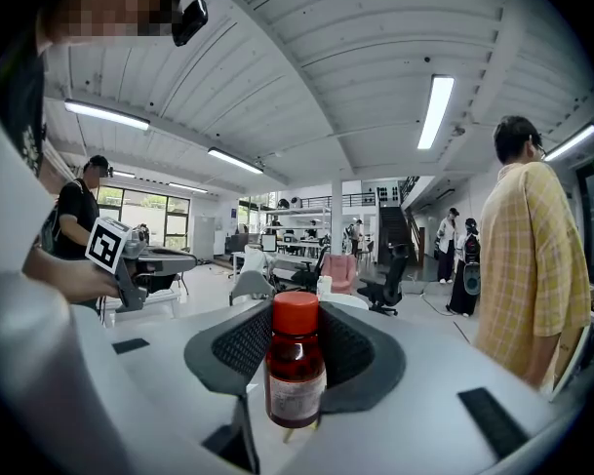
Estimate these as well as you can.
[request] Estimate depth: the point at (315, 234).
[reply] 5657 millimetres
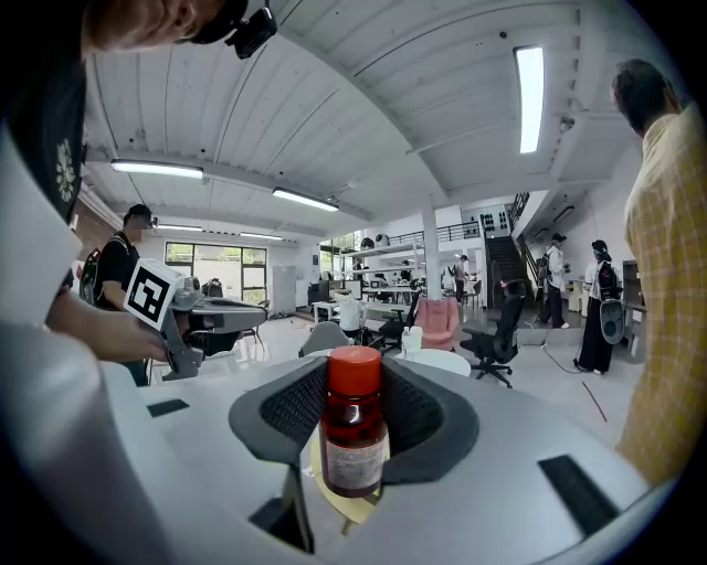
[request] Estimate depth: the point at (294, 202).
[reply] 3283 millimetres
